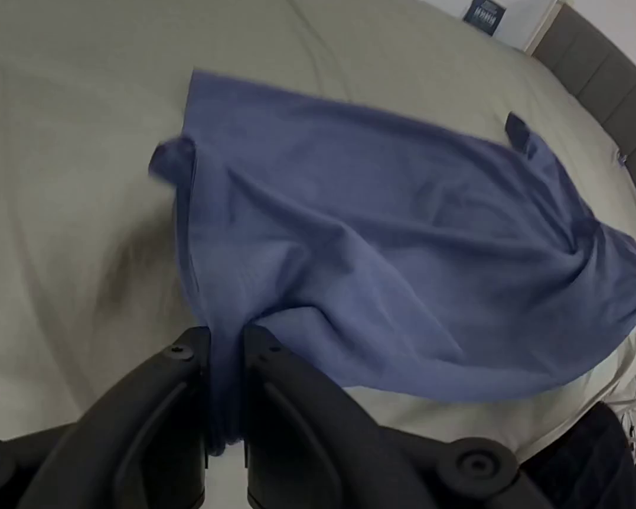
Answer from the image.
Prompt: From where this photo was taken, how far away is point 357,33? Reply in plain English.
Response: Somewhere near 45.3 centimeters.

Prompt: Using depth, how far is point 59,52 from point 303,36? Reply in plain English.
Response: approx 30.6 centimeters

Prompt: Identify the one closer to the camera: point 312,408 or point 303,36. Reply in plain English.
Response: The closer one is point 312,408.

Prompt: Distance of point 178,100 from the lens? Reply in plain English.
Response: It's roughly 24.4 centimeters from the lens.

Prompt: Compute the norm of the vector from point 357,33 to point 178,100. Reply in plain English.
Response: Around 35.3 centimeters, point to point.

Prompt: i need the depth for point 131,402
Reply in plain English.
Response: I'd estimate 6.5 centimeters.

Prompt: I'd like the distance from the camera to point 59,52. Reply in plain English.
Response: About 21.1 centimeters from the camera.

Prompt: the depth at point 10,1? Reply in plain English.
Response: I'd say 20.6 centimeters.

